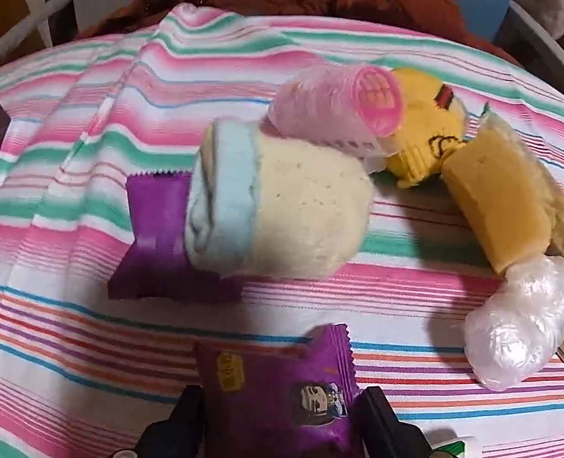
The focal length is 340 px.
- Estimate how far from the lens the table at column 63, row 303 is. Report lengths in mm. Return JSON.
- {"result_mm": 137}
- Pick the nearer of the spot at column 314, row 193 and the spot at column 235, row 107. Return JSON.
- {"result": "spot at column 314, row 193"}
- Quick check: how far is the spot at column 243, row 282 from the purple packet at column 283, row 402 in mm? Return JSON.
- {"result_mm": 64}
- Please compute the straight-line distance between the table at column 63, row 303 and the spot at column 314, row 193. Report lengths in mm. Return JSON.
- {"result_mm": 127}
